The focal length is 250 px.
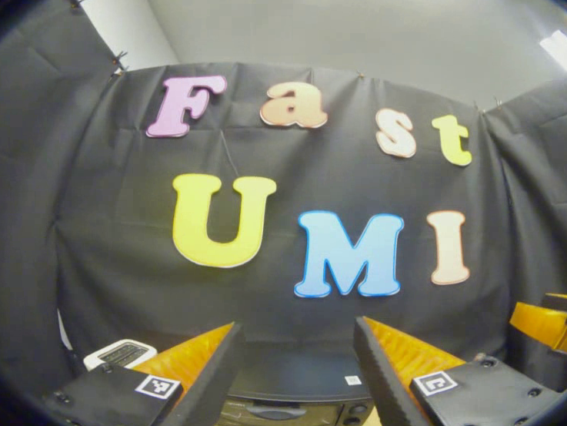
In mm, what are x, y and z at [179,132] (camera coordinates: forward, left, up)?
(816, 390, 336)

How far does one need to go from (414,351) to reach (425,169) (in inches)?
35.46

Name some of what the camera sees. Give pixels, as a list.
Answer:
- black electric oven [293,400]

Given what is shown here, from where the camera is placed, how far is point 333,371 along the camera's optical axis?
1.437 feet

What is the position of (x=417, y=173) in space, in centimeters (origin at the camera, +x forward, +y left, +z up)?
(80.4, -49.4, 16.5)

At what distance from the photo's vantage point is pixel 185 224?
0.75 meters

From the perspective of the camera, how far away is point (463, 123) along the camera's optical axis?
2.830 feet

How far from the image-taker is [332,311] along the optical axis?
73.4 centimetres

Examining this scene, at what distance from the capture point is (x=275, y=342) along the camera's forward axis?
2.046 ft

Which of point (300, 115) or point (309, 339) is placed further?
point (300, 115)

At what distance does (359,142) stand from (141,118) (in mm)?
846

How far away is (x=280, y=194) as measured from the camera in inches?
31.57

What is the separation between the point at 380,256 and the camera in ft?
2.46

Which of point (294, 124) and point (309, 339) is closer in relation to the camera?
point (309, 339)

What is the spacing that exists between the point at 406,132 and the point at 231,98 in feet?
2.27

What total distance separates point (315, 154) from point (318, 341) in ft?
2.27

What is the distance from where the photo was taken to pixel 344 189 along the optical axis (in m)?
0.80
